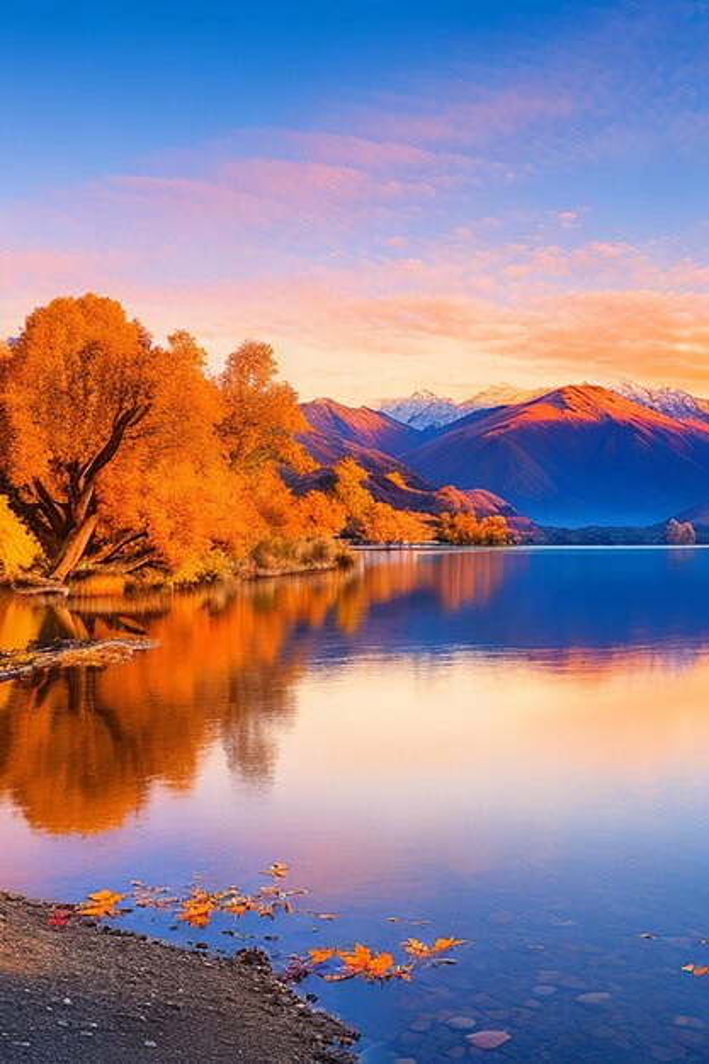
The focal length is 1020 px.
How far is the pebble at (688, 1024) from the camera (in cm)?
885.2
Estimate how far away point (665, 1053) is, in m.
8.312
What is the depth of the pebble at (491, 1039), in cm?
851.6
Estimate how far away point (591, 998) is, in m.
9.273
